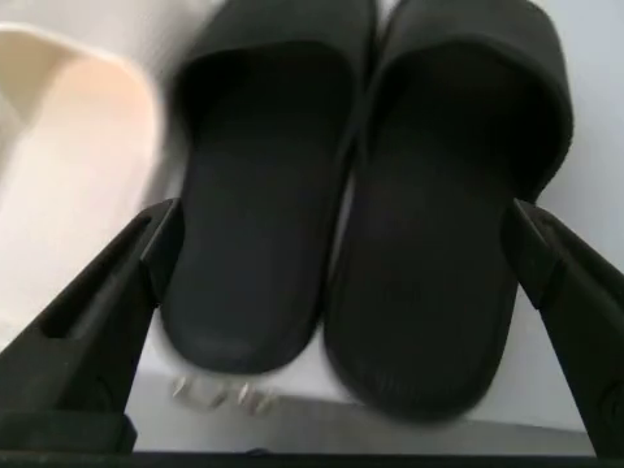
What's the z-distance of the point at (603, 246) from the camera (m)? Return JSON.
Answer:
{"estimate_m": 0.265}
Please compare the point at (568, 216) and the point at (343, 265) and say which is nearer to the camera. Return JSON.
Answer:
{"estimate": "point at (343, 265)"}
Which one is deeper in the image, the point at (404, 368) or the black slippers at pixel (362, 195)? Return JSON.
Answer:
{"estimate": "black slippers at pixel (362, 195)"}
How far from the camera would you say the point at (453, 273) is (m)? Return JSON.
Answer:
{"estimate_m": 0.224}
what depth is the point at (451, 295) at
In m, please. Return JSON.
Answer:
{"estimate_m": 0.219}
